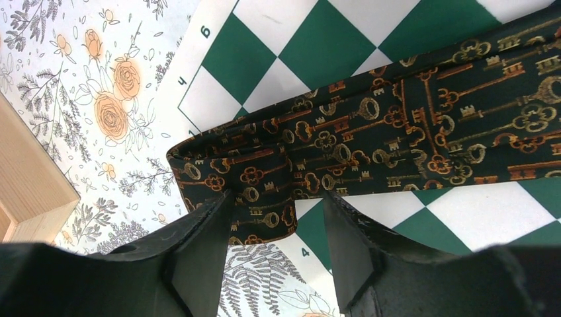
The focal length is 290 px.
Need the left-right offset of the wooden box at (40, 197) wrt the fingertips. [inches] left: 8.9 inches
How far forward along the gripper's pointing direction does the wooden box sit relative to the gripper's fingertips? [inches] 2.4 inches
